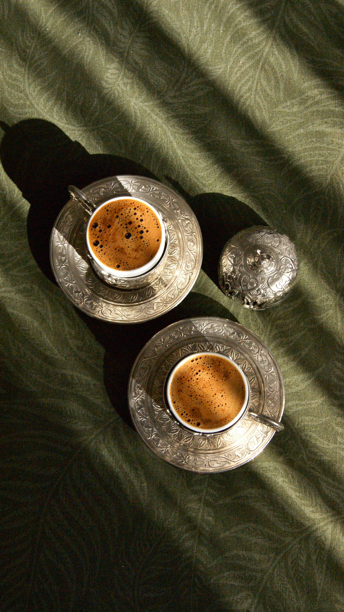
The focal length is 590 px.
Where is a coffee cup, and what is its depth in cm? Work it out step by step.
Location: (209, 394)
Opposite edges: (169, 374), (283, 428)
Apparent size = √((283 − 169)² + (428 − 374)²) = 126 px
Actual size ≈ 8.7 cm
Depth = focal length × actual size ÷ apparent size = 590 × 8.7 ÷ 126 = 40.7 cm
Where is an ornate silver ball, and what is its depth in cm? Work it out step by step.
Location: (258, 267)
Opposite edges: (241, 303), (276, 231)
Apparent size = √((276 − 241)² + (303 − 231)²) = 80 px
Actual size ≈ 5.7 cm
Depth = focal length × actual size ÷ apparent size = 590 × 5.7 ÷ 80 = 42.0 cm
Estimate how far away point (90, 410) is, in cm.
45.5
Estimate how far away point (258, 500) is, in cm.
45.2
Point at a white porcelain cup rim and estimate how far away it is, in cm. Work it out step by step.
Location: (199, 428)
Opposite edges: (181, 359), (233, 425)
Apparent size = √((233 − 181)² + (425 − 359)²) = 84 px
Actual size ≈ 5.6 cm
Depth = focal length × actual size ÷ apparent size = 590 × 5.6 ÷ 84 = 39.3 cm
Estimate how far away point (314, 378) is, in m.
0.459
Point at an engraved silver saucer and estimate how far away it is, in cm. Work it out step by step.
Location: (195, 442)
Opposite edges: (202, 472), (206, 317)
Apparent size = √((206 − 202)² + (472 − 317)²) = 155 px
Actual size ≈ 11.2 cm
Depth = focal length × actual size ÷ apparent size = 590 × 11.2 ÷ 155 = 42.6 cm
